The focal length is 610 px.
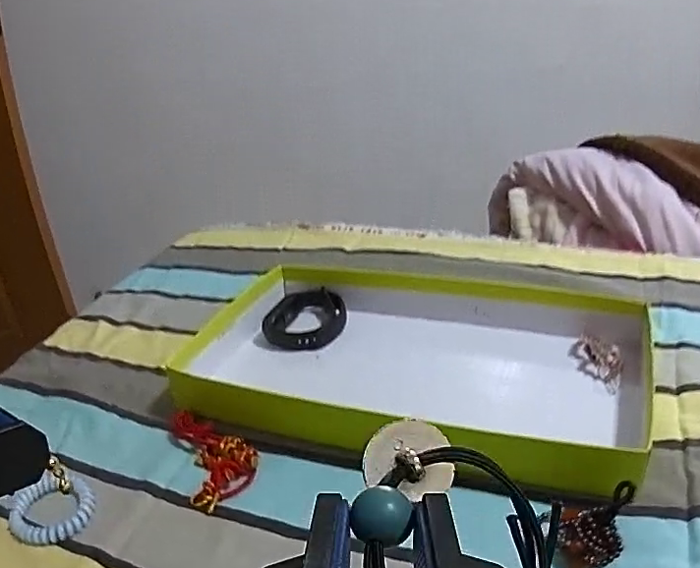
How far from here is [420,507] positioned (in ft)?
0.36

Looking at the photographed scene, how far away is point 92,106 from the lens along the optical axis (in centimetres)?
129.6

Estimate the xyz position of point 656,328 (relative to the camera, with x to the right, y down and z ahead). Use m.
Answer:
(0.216, 0.027, 0.390)

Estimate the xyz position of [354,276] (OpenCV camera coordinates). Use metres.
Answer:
(0.003, -0.006, 0.452)

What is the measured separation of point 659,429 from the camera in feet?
0.99

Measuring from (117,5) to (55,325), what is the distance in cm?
72.4

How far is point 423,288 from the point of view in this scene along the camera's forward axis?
0.43m

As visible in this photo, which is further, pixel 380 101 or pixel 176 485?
pixel 380 101

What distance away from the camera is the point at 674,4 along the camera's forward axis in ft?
4.40

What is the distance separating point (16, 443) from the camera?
145 millimetres

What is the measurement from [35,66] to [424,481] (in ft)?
4.78

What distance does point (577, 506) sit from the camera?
0.26 metres

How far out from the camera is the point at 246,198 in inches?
56.92

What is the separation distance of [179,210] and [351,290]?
3.553 ft

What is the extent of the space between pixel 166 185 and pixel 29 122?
39.0cm

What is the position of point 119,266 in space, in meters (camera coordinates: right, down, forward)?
(-0.589, -0.055, 1.474)

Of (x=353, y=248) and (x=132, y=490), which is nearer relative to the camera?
(x=132, y=490)

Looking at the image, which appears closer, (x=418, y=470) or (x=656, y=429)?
(x=418, y=470)

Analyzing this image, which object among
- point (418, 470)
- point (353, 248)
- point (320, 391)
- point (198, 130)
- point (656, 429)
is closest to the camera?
point (418, 470)

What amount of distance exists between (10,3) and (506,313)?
4.467 ft

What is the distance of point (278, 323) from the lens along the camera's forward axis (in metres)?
0.43

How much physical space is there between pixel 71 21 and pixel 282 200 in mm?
685

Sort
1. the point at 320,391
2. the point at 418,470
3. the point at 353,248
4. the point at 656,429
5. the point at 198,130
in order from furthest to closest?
the point at 198,130 → the point at 353,248 → the point at 320,391 → the point at 656,429 → the point at 418,470
